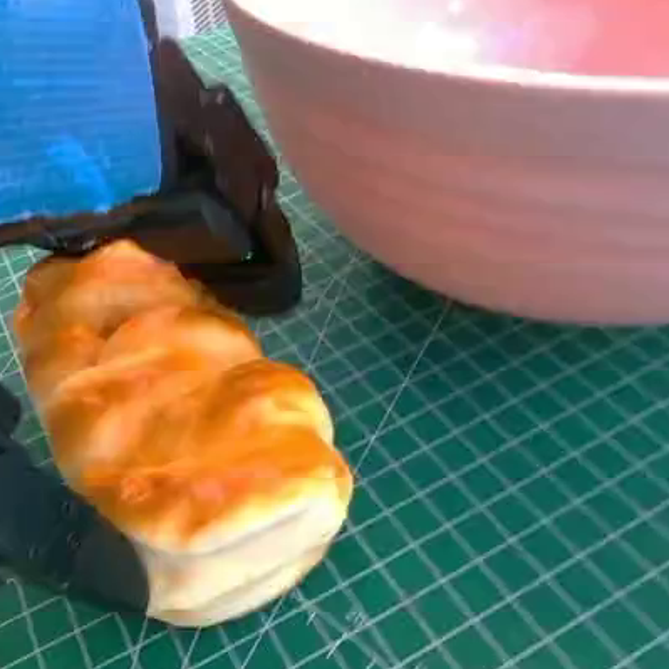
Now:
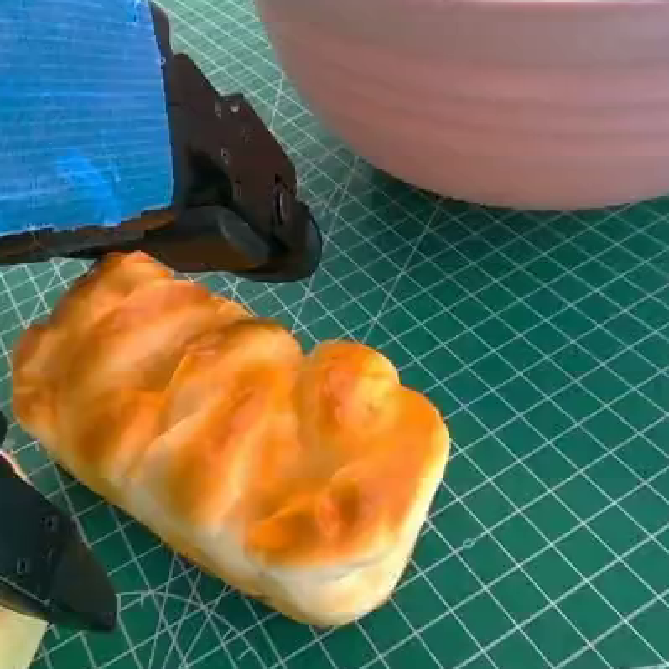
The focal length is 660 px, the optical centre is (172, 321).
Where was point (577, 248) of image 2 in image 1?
[608, 368]
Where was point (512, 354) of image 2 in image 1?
[530, 496]
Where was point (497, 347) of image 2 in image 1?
[512, 487]
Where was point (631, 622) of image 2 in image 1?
out of view
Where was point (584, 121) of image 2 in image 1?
[632, 233]
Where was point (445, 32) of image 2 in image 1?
[465, 119]
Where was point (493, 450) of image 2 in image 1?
[511, 622]
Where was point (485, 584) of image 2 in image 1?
out of view
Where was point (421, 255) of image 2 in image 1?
[427, 363]
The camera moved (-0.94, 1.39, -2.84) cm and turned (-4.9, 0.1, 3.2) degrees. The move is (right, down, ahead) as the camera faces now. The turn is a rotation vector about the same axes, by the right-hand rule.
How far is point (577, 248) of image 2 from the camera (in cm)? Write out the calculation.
Match in image 1: (608, 368)
Lens distortion: small
With the camera's turn undone = (608, 368) rotated by (4.9, -0.1, -3.2) degrees = (606, 287)
Shift in y = 287 − 248 = 39 px
Pixels from centre = 287 − 321 = -34 px
Depth = (focal length × move down − pixels from centre × move ahead) ÷ shift = (660 × 1.39 − (-34) × (-2.84)) ÷ 39 = (917.4 − 96.56) ÷ 39 = 820.84 ÷ 39 = 21.0 cm
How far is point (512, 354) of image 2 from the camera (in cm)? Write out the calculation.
Match in image 1: (530, 496)
Lens distortion: small
With the camera's turn undone = (530, 496) rotated by (4.9, -0.1, -3.2) degrees = (530, 417)
Shift in y = 417 − 354 = 63 px
Pixels from centre = 417 − 321 = 96 px
Depth = (focal length × move down − pixels from centre × move ahead) ÷ shift = (660 × 1.39 − 96 × (-2.84)) ÷ 63 = (917.4 − (-272.64)) ÷ 63 = 1190.04 ÷ 63 = 18.9 cm
